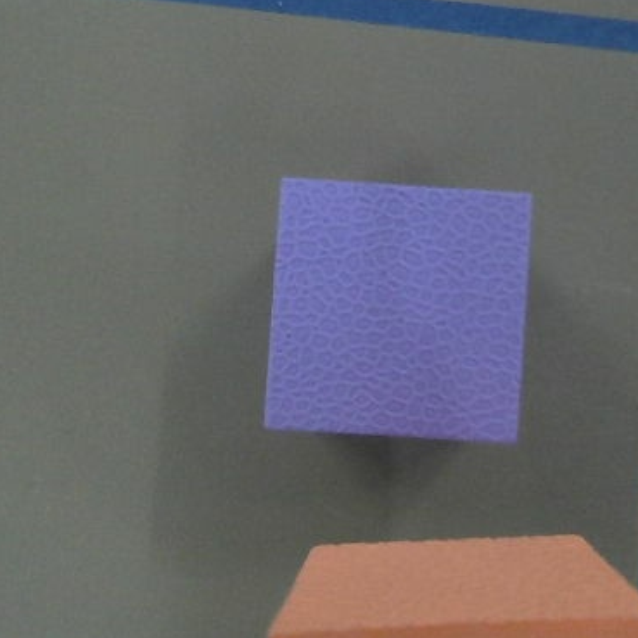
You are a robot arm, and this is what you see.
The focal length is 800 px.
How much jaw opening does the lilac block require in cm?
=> 5.9
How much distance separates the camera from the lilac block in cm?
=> 18.9
